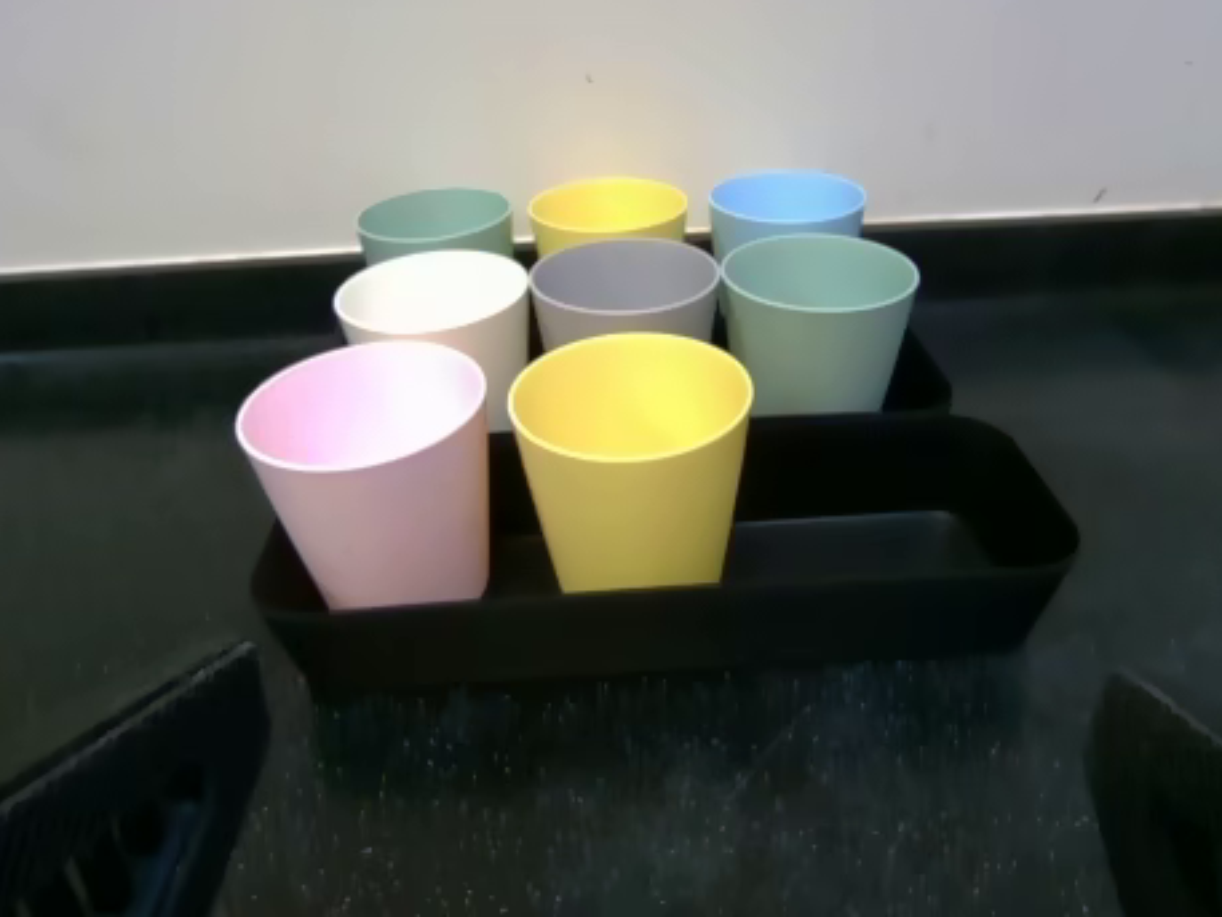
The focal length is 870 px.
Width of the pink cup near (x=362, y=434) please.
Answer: 0.066 m or so.
